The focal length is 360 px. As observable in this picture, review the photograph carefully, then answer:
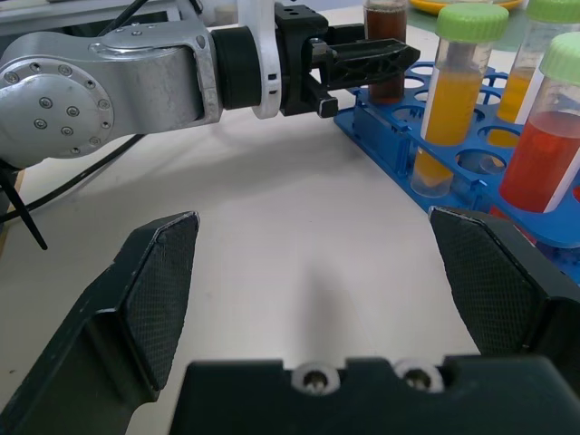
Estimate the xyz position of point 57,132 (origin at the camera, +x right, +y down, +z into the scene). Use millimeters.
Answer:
(-119, -44, 183)

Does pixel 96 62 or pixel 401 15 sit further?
pixel 401 15

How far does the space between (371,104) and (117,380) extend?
0.26m

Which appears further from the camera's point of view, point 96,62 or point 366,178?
point 366,178

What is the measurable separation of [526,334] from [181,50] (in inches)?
7.63

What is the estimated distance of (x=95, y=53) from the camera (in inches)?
7.04

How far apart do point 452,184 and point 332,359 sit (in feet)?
0.48

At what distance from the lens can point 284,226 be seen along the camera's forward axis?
233mm

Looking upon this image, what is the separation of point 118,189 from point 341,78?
7.21 inches

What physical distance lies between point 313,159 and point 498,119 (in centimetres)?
13.4

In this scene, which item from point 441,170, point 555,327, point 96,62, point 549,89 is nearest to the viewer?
point 555,327

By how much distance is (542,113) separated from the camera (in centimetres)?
14.9

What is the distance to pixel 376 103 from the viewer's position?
0.27 metres

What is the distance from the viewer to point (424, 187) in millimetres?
238

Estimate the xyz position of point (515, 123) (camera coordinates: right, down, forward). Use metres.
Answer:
(0.151, -0.062, 0.232)

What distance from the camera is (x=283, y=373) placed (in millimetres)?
50

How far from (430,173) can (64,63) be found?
0.702 feet

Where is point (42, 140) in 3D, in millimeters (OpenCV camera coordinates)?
(-127, -40, 184)

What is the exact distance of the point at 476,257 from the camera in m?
0.08

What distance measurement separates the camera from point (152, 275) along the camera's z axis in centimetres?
7.1

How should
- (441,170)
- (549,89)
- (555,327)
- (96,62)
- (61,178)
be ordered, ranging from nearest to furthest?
1. (555,327)
2. (549,89)
3. (96,62)
4. (441,170)
5. (61,178)

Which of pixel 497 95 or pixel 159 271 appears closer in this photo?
pixel 159 271

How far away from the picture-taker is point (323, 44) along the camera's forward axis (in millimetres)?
211
